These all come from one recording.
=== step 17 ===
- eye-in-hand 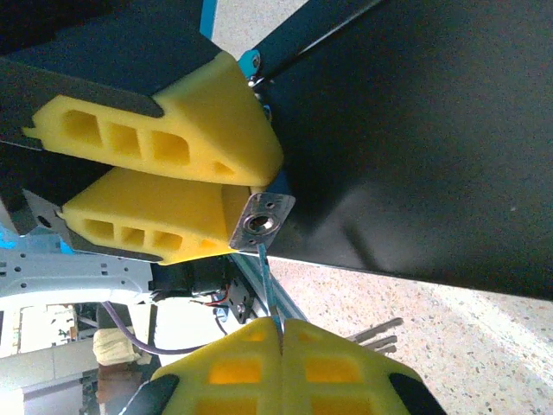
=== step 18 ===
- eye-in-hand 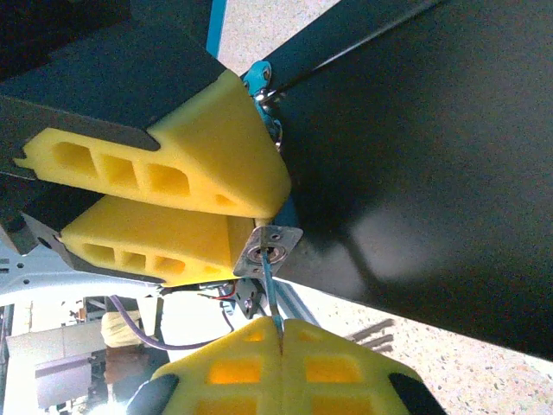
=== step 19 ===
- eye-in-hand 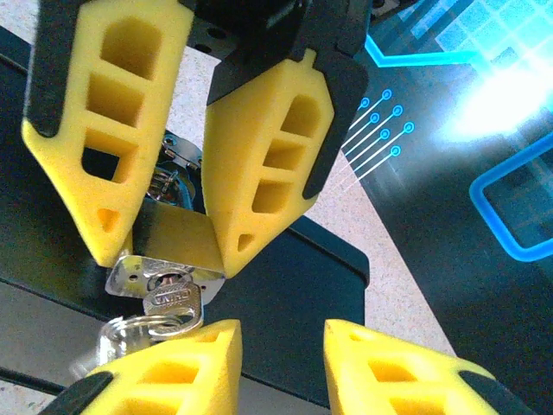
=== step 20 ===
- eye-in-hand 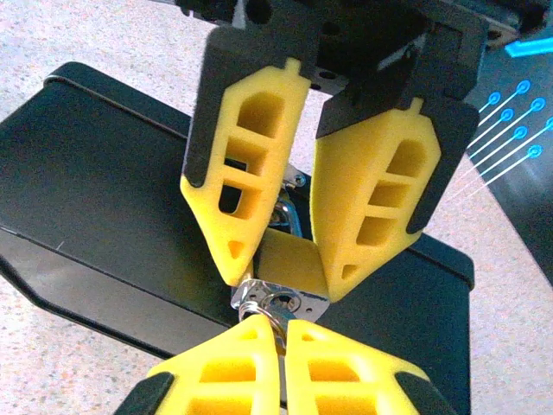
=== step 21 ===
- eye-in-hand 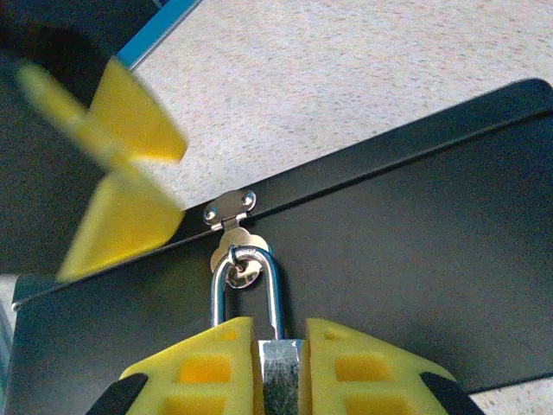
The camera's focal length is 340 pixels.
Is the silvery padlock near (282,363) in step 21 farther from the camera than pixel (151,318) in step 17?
No.

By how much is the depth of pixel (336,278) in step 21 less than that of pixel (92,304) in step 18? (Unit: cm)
508.8 centimeters.

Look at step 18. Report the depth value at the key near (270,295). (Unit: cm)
9.8 centimeters.

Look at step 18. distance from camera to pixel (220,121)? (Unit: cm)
8.6 centimeters.

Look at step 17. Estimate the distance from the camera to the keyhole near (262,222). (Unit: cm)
10.9 centimeters.

